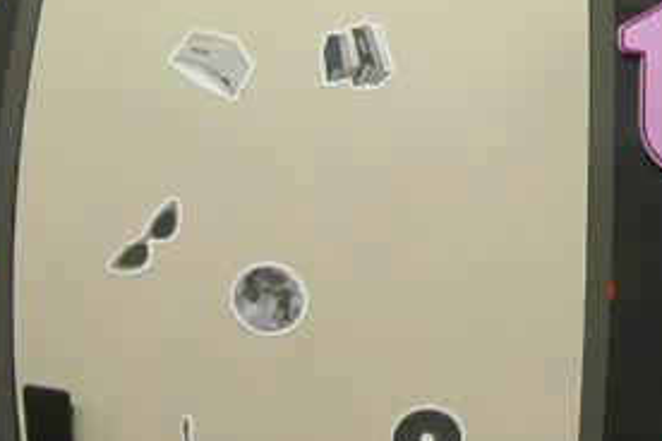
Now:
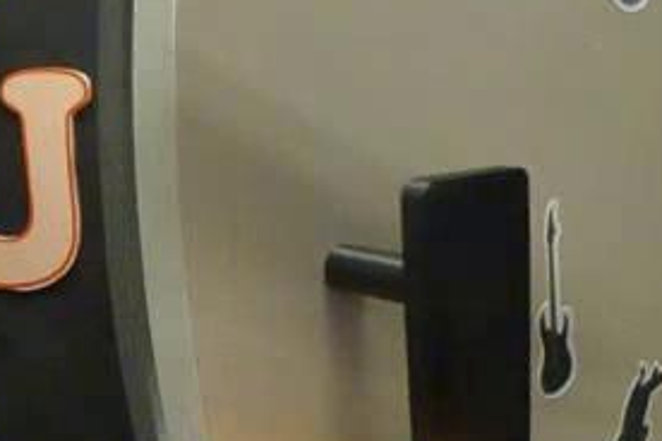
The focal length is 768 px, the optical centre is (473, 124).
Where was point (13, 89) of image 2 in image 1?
out of view
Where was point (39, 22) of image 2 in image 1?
out of view
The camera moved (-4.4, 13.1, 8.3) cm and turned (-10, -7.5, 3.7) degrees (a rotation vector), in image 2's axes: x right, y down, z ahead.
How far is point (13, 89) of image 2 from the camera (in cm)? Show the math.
In image 1: out of view, so can't triangulate
Depth ≈ 85.0 cm
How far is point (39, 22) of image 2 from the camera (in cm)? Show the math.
In image 1: out of view, so can't triangulate
Depth ≈ 86.2 cm
